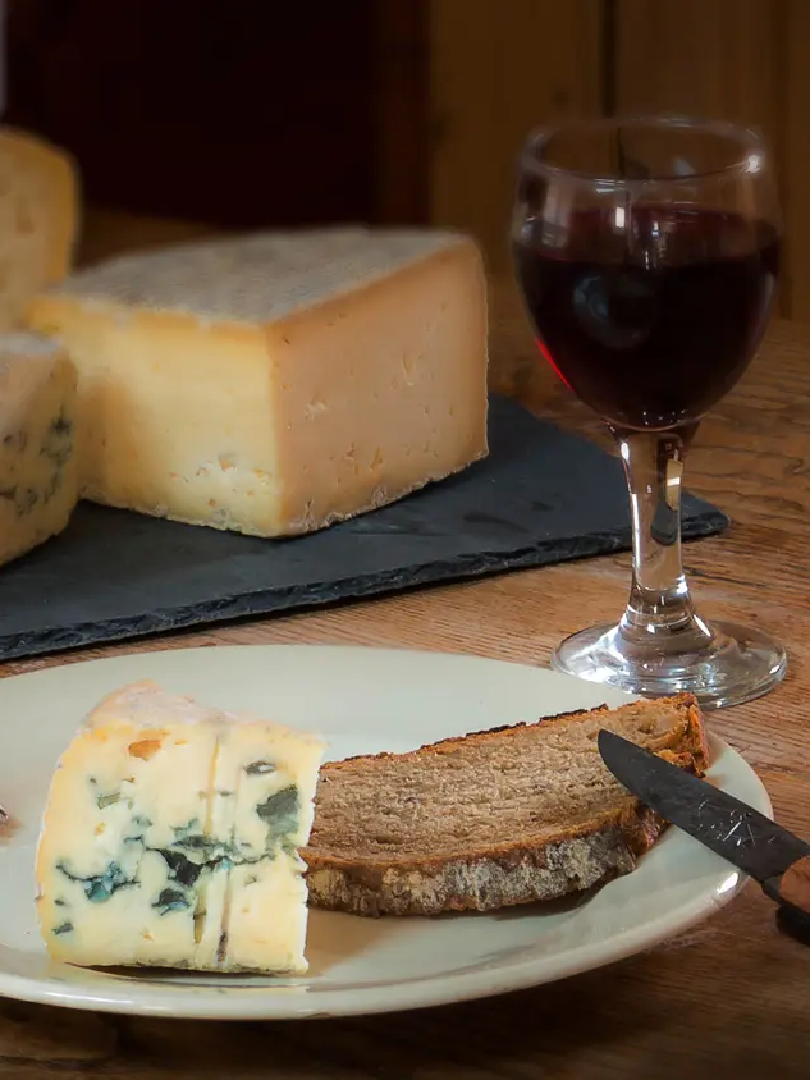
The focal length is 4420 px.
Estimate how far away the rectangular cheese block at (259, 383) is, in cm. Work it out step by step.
Endpoints: (28, 326), (484, 268)
True span ≈ 13.3 cm
Span in the image = √((484 − 28)² + (326 − 268)²) = 460 px
Distance from the camera = focal length × true span ÷ span in the image = 4420 × 13.3 ÷ 460 = 127.8 cm
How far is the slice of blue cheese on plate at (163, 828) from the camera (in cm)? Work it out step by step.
Endpoints: (158, 685), (158, 969)
True span ≈ 6.2 cm
Span in the image = 969 − 685 = 284 px
Distance from the camera = focal length × true span ÷ span in the image = 4420 × 6.2 ÷ 284 = 96.5 cm
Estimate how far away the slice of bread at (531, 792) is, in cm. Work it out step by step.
Endpoints: (301, 853), (708, 766)
True span ≈ 9.5 cm
Span in the image = √((708 − 301)² + (853 − 766)²) = 416 px
Distance from the camera = focal length × true span ÷ span in the image = 4420 × 9.5 ÷ 416 = 100.9 cm
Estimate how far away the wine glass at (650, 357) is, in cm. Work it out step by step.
Endpoints: (643, 115), (650, 695)
True span ≈ 14.6 cm
Span in the image = √((650 − 643)² + (695 − 115)²) = 580 px
Distance from the camera = focal length × true span ÷ span in the image = 4420 × 14.6 ÷ 580 = 111.3 cm
